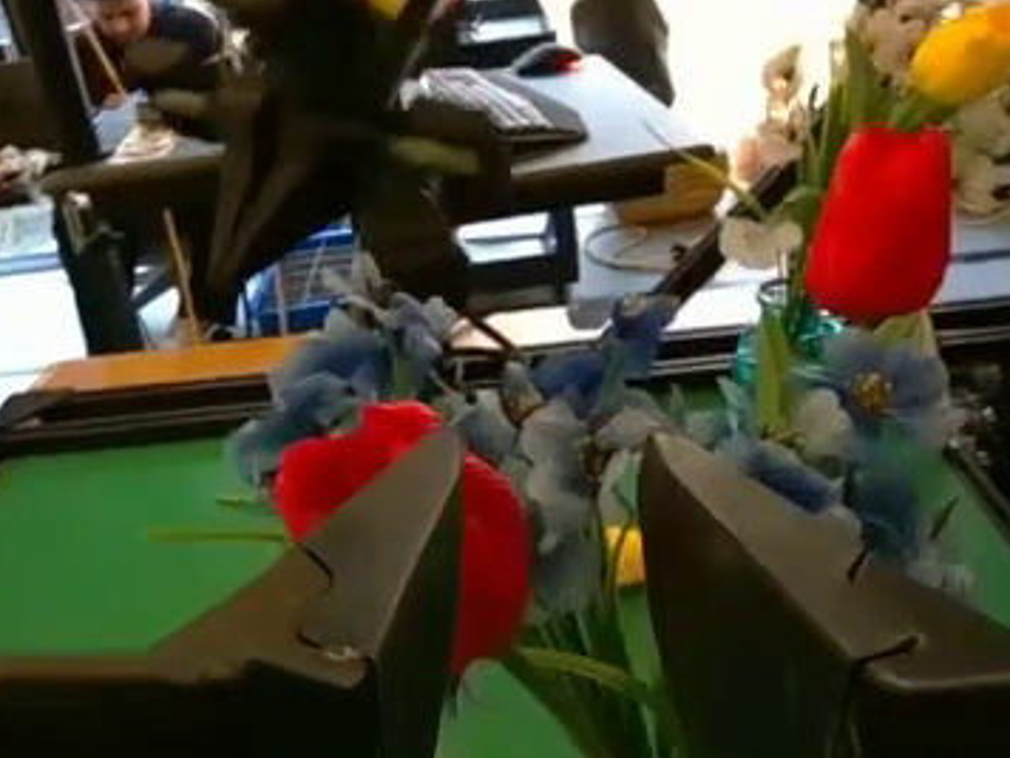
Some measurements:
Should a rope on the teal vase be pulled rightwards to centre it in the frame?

No

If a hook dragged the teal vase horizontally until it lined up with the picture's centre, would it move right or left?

Left

